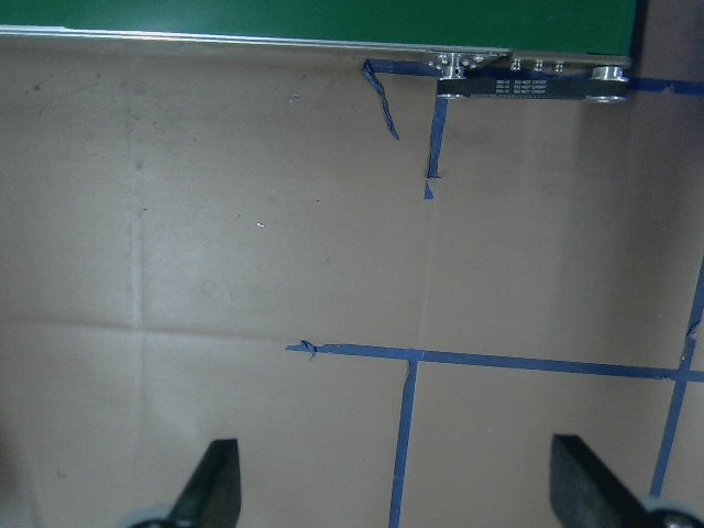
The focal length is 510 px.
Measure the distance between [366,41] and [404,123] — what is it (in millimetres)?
92

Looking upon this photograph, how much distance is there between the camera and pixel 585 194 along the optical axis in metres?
0.425

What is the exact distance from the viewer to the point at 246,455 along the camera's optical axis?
0.485 m

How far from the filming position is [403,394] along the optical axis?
1.532 feet

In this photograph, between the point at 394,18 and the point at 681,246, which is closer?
the point at 394,18

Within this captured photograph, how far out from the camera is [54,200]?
0.438 metres

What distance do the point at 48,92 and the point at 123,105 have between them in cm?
6.3

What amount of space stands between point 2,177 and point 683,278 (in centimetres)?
59.0

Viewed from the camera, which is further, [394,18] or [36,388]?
[36,388]

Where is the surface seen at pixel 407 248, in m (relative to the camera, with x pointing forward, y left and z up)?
(0.439, -0.046, 0.014)

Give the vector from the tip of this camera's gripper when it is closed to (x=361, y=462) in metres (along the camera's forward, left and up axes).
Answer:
(0.323, 0.005, -0.130)

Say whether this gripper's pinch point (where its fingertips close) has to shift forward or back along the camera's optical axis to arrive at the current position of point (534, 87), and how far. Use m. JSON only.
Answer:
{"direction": "forward", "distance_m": 0.191}

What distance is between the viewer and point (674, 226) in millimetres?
428

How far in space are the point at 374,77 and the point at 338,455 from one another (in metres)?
0.340

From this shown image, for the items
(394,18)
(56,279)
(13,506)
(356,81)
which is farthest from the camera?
(13,506)

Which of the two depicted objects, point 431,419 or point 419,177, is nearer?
point 419,177

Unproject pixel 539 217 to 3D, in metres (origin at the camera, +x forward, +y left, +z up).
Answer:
(0.430, -0.156, 0.039)

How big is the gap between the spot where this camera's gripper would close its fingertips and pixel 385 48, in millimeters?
270

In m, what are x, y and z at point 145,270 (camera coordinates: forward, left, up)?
(0.449, 0.183, -0.005)

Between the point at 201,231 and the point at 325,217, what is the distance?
0.107m

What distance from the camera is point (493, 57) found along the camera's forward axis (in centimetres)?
33.9

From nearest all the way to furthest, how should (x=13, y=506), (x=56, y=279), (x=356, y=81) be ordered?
1. (x=356, y=81)
2. (x=56, y=279)
3. (x=13, y=506)

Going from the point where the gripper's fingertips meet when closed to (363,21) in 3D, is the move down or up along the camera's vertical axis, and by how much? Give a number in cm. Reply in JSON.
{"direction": "up", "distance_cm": 21.7}

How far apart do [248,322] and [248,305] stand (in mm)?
16

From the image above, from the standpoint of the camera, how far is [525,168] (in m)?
0.422

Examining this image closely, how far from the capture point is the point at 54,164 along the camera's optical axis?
432mm

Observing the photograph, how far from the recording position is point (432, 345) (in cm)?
45.7
